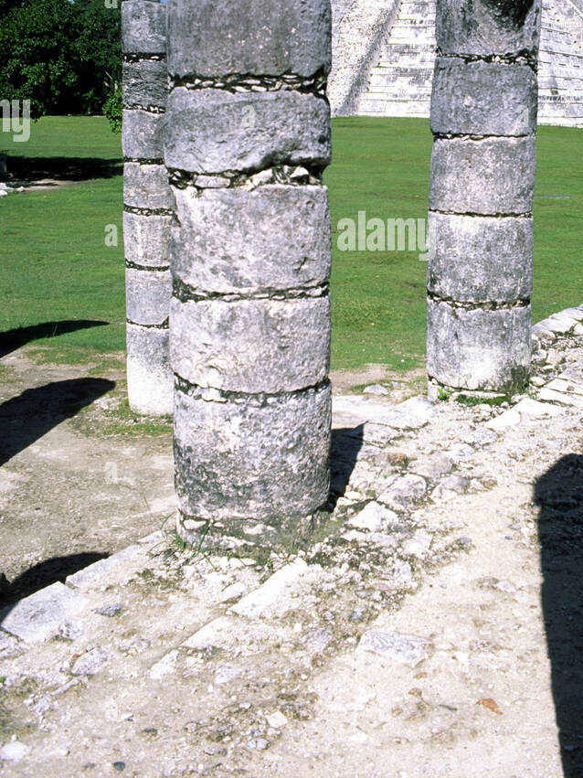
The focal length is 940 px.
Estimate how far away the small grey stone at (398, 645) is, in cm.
426.2
